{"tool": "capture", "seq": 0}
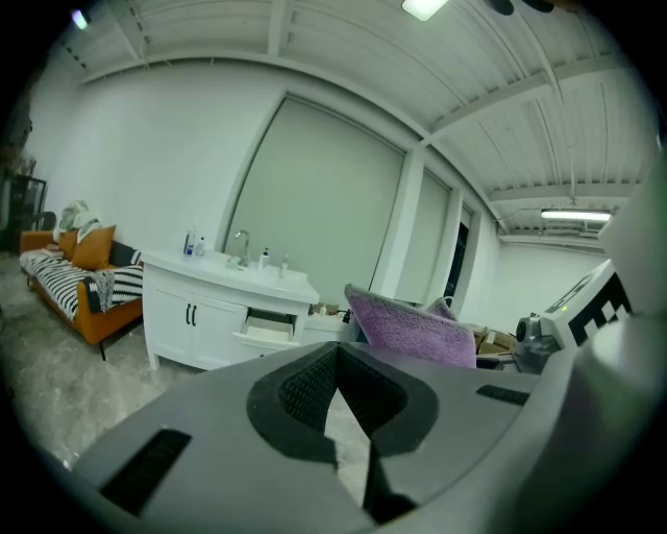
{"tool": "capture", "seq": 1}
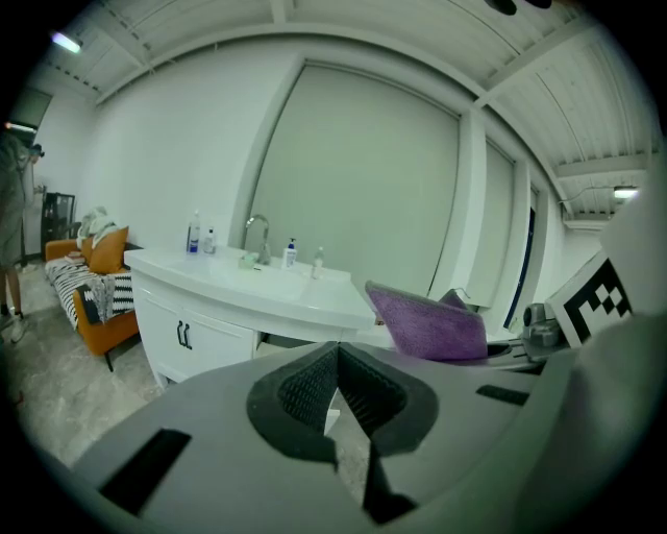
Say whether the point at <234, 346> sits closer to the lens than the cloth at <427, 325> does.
no

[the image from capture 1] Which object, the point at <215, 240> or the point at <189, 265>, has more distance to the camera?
the point at <215, 240>

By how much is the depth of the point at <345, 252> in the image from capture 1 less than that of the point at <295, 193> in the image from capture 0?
9.2 inches

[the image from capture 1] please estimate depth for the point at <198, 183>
~29.3 inches

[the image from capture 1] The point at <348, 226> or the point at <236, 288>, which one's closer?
the point at <236, 288>

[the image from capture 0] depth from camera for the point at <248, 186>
~46.7 inches

